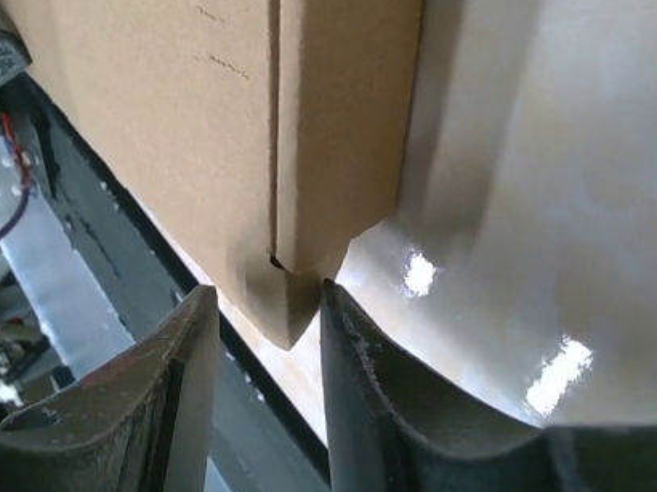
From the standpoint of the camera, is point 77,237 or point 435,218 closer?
point 435,218

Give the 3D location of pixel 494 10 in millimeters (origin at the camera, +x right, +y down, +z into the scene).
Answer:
(27, -38, 101)

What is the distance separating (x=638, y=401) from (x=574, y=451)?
0.089 meters

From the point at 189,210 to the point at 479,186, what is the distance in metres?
0.075

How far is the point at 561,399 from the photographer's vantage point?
0.419 ft

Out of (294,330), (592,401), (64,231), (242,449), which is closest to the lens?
(592,401)

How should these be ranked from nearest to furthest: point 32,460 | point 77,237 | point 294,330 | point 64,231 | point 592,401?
point 32,460
point 592,401
point 294,330
point 77,237
point 64,231

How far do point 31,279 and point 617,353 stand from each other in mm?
799

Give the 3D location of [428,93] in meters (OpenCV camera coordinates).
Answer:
(0.019, -0.029, 0.120)

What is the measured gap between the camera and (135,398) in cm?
8.1

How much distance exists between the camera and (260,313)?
151mm

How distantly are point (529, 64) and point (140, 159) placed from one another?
113 mm

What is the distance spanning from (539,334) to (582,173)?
37mm

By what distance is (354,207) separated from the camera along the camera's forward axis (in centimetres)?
13.2

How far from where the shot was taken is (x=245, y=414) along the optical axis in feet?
0.953

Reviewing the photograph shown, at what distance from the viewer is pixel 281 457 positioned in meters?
0.276

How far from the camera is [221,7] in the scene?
0.347 feet

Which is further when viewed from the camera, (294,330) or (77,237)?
(77,237)

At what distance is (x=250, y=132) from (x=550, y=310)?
6.5 centimetres

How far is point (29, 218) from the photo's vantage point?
58.3 centimetres

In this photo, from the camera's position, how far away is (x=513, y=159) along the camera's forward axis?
0.364 feet

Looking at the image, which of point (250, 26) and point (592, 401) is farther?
point (592, 401)

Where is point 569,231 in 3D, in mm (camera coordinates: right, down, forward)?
(40, -3, 108)
